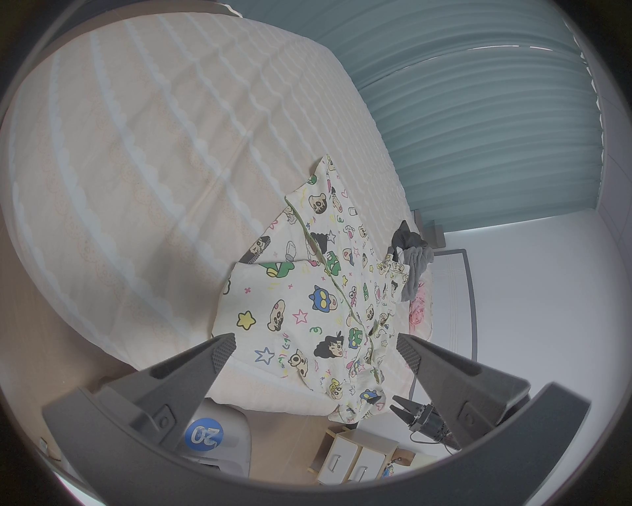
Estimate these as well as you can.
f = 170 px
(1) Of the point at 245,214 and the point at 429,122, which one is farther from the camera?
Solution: point at 429,122
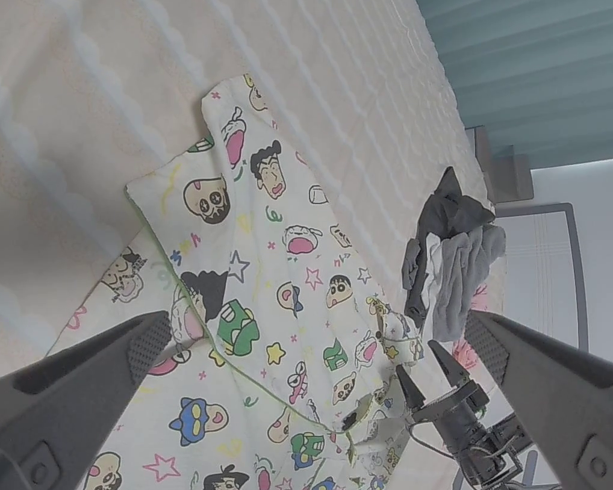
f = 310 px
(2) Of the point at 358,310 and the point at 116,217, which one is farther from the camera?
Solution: point at 358,310
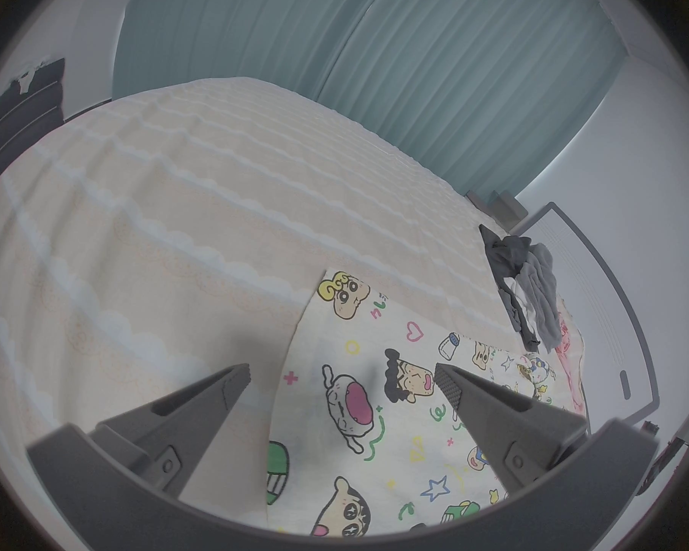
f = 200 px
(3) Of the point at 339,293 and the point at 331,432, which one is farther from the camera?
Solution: point at 339,293
